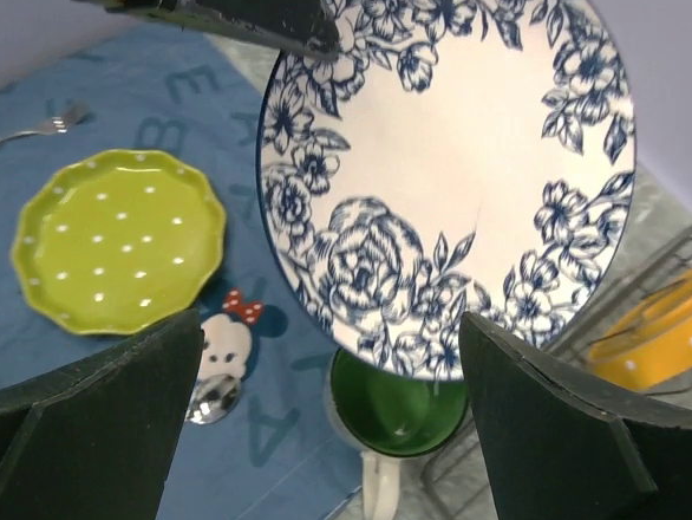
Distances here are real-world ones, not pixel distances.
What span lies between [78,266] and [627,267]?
0.57m

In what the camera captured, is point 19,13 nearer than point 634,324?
No

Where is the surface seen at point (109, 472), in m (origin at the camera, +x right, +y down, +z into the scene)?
(-0.048, 0.043, 0.092)

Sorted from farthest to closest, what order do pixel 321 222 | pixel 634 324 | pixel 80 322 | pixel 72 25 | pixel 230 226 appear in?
pixel 72 25
pixel 230 226
pixel 80 322
pixel 634 324
pixel 321 222

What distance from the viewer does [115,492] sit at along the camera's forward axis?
3.70 inches

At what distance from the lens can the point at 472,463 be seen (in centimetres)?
41.7

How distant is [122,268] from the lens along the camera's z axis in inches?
17.52

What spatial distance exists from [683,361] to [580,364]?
15.9cm

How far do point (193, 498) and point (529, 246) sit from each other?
33.6 cm

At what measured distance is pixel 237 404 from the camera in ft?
1.35

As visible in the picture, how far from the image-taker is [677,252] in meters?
0.52

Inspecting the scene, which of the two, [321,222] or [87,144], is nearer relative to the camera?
[321,222]

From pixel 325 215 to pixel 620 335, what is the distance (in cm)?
31.2

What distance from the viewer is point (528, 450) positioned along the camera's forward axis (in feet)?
0.30

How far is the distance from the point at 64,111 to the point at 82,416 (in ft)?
1.78

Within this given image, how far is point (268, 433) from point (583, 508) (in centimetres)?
36.8

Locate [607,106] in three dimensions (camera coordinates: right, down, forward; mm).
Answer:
(138, -81, 245)

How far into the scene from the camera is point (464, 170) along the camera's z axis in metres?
0.24

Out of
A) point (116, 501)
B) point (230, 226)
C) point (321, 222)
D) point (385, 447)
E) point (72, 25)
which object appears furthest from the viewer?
point (72, 25)

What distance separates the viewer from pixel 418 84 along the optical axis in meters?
0.23

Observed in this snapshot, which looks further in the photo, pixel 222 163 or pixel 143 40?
pixel 143 40

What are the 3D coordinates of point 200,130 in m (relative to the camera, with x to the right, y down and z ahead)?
(-0.162, -0.143, 0.513)

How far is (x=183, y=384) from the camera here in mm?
132
